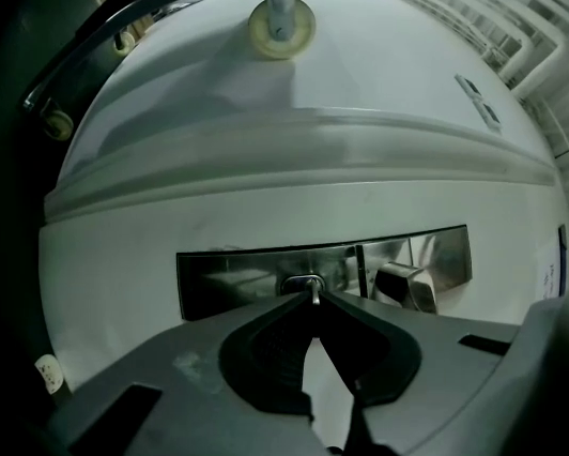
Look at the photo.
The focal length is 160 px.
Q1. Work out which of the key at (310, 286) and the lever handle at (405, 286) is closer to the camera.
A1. the lever handle

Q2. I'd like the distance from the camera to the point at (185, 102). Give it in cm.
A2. ~22.6 centimeters

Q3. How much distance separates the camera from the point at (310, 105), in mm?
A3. ~184 millimeters

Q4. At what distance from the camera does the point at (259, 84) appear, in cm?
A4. ~21.3 centimeters

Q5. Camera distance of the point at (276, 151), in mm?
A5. ~169 millimeters

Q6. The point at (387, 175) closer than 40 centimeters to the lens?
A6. yes

